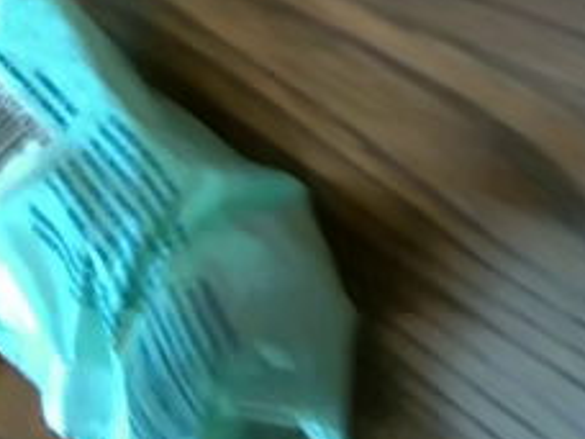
If I'm looking through this camera, how far away is pixel column 463, row 42 (mm)? A rough figure will do.
Answer:
about 123 mm
Is it pixel column 493, row 304 or pixel column 37, row 435 that's closer to the camera?
Answer:
pixel column 493, row 304
Work out how far pixel column 296, row 6 is from the camera's viewpoint. (in mm) A rough figure will do.
Answer:
about 140 mm
